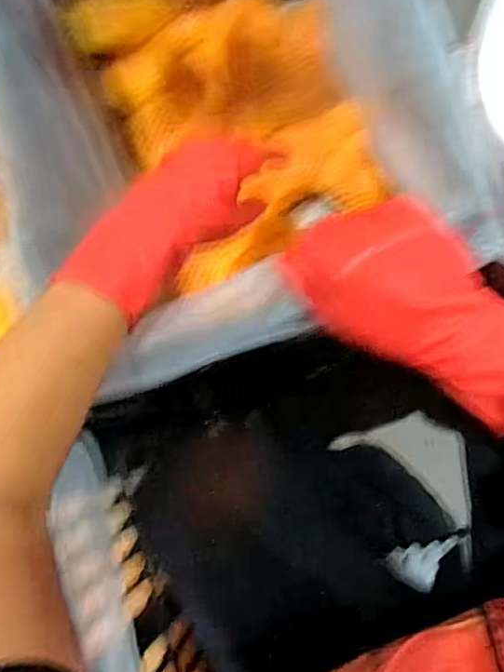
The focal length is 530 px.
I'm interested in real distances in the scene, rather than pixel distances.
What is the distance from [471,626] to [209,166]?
13.76 inches

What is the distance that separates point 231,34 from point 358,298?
0.47 meters

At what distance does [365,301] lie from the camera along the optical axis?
314 millimetres

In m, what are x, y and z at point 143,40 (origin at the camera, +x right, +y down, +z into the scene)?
(-0.123, -0.350, 0.642)

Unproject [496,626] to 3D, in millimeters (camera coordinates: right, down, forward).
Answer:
(147, 173, 299)

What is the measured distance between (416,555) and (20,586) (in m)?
0.47

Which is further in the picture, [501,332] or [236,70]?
[236,70]

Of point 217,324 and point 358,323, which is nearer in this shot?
point 358,323

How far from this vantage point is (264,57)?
626 millimetres

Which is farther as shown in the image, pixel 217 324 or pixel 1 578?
pixel 217 324

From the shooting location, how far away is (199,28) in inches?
25.23

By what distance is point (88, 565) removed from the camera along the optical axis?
0.43 metres

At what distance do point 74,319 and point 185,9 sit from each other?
1.643 feet

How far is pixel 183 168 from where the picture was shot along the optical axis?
390 millimetres

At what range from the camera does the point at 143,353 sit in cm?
36.4

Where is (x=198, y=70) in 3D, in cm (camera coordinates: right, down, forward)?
(-5.8, -31.9, 64.1)

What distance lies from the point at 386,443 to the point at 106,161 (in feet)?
1.91

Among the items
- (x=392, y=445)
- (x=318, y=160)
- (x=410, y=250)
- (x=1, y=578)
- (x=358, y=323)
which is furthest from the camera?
(x=392, y=445)

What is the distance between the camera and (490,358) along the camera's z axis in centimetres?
30.0

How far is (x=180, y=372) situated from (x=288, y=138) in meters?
0.36

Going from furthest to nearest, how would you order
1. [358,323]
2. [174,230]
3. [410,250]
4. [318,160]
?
[318,160]
[174,230]
[358,323]
[410,250]

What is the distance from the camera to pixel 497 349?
0.30 metres

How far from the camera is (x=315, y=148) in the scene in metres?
0.60
